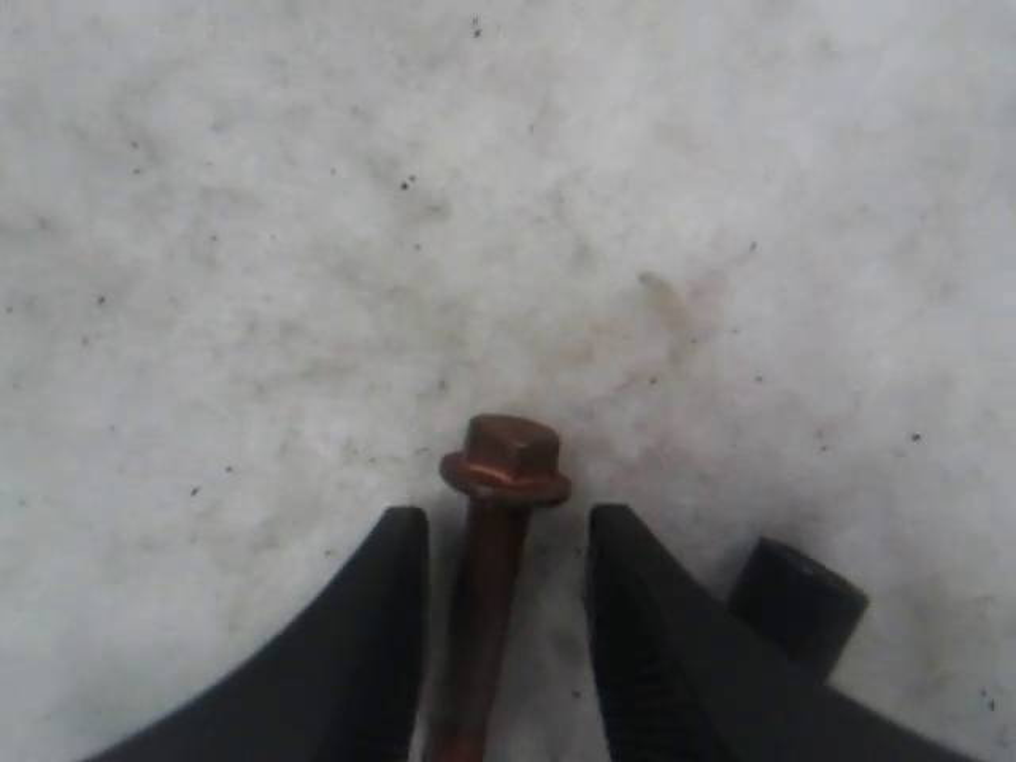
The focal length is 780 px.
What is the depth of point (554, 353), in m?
0.13
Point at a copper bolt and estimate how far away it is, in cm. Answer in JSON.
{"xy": [489, 589], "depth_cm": 11.8}
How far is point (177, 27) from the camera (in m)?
0.12
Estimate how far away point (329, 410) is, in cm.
12.6
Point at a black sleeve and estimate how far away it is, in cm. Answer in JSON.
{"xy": [797, 600], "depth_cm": 11.5}
